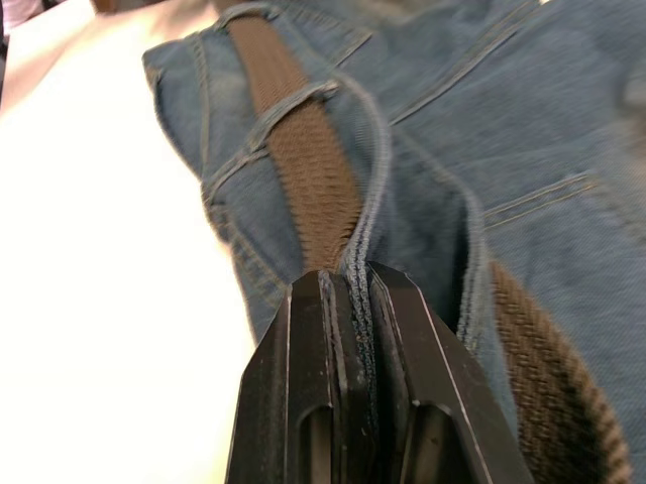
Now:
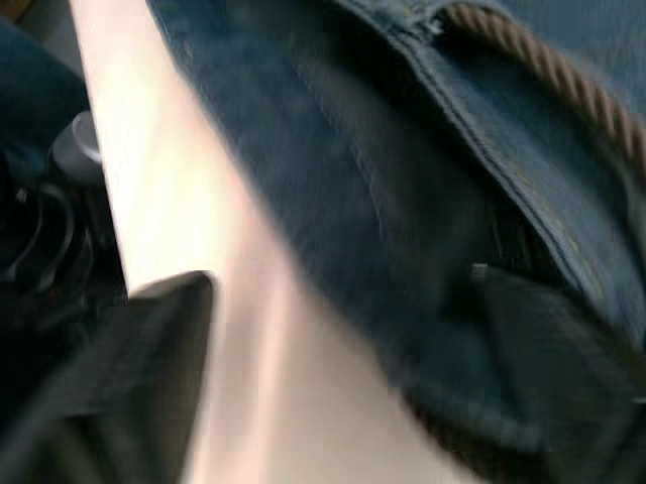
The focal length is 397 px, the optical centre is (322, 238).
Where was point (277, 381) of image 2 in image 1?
out of view
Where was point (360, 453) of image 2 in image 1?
out of view
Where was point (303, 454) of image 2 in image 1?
out of view
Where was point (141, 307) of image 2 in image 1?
on the gripper
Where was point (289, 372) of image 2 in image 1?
out of view
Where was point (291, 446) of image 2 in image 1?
out of view
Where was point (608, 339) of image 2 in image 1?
on the gripper
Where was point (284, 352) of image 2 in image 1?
out of view
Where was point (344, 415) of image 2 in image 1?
out of view
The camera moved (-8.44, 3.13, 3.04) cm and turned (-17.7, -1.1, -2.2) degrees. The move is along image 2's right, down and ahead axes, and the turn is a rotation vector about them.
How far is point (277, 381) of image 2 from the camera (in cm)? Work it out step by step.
In image 1: out of view, so can't triangulate
Depth by eye ≈ 14.7 cm
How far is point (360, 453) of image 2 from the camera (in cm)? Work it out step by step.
In image 1: out of view, so can't triangulate
Depth by eye ≈ 13.1 cm
